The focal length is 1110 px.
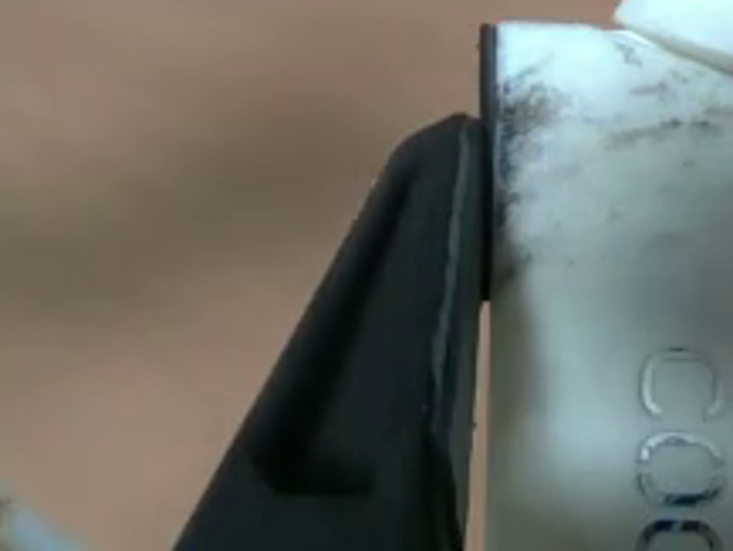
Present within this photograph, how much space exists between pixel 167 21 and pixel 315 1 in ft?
0.386

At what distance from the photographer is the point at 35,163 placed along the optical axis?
79.1cm

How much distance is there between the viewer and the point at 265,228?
27.16 inches

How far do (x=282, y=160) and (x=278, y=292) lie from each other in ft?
0.396

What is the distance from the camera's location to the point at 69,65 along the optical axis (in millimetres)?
871

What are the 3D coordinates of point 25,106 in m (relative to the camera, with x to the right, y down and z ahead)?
(-0.237, -0.122, 0.846)

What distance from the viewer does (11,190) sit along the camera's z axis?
77.5 cm

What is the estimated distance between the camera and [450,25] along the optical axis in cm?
79.5

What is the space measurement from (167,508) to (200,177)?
0.249 m

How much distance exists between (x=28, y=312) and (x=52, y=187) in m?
0.113

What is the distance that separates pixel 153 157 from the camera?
2.515 feet

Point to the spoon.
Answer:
[690,397]

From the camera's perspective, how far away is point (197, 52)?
2.786 feet

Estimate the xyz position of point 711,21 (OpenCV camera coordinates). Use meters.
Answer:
(0.040, -0.030, 0.125)

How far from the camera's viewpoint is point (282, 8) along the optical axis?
86.2cm
